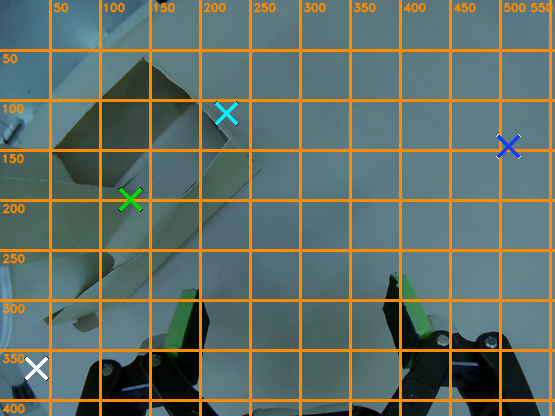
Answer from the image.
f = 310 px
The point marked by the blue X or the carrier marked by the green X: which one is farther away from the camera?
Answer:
Of the two, the point marked by the blue X and the carrier marked by the green X, the farther is the point marked by the blue X.
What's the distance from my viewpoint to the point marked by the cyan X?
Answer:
Looking through the camera, the point marked by the cyan X is about 252 mm away.
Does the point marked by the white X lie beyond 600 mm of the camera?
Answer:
No
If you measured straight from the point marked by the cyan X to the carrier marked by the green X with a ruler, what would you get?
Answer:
Measured point to point, the point marked by the cyan X and the carrier marked by the green X are 141 mm apart.
